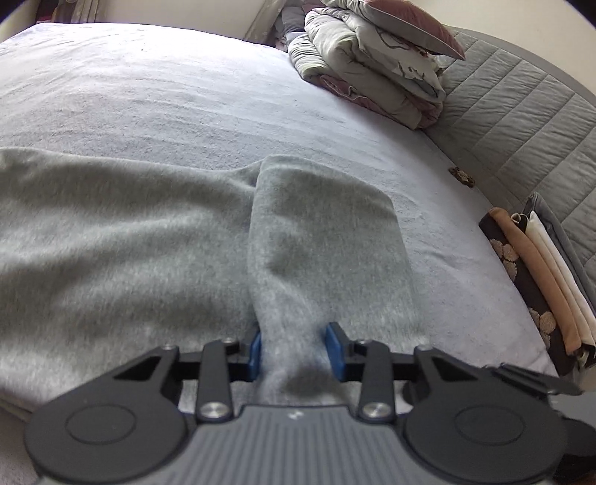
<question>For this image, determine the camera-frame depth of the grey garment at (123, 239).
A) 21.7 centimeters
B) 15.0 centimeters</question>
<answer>B)</answer>
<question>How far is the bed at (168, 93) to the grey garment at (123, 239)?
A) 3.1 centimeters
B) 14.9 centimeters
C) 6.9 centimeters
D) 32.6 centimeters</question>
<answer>D)</answer>
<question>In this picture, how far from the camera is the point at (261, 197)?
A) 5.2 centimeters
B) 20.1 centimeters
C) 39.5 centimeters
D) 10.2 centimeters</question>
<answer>B)</answer>
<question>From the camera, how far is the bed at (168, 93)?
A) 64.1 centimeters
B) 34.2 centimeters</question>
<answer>B)</answer>
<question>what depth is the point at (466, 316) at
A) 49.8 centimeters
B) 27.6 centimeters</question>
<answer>B)</answer>
